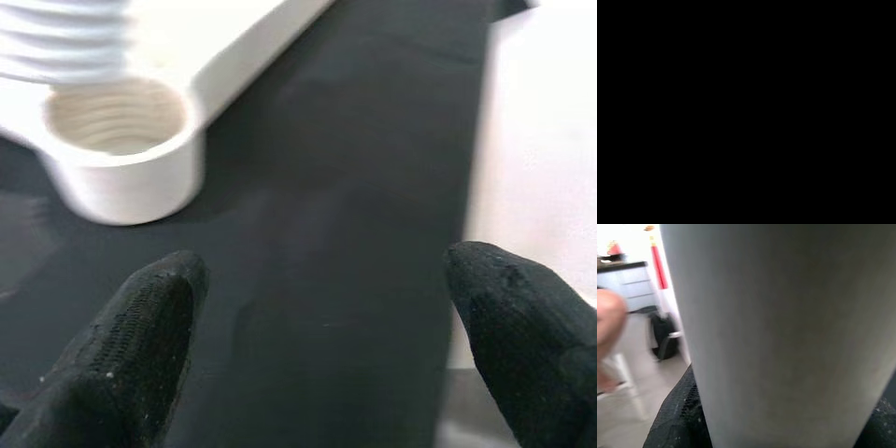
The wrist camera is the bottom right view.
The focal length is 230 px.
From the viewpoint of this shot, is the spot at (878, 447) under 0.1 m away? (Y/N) Y
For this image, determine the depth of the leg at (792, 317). 45 mm
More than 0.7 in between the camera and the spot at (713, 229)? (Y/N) Y
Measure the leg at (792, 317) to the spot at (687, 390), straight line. 39 mm
